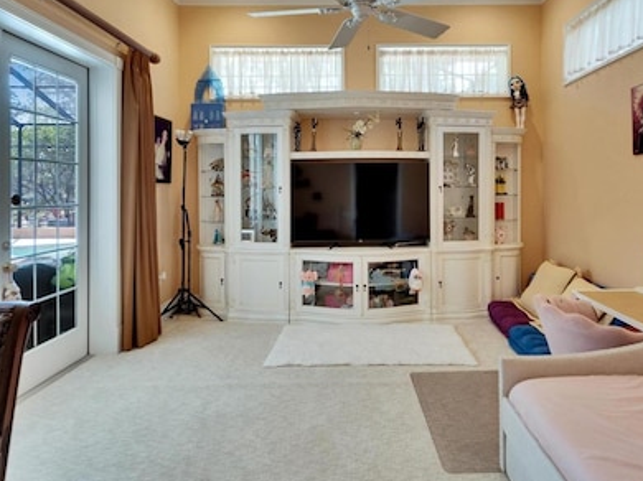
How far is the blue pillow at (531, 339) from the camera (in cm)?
304.5
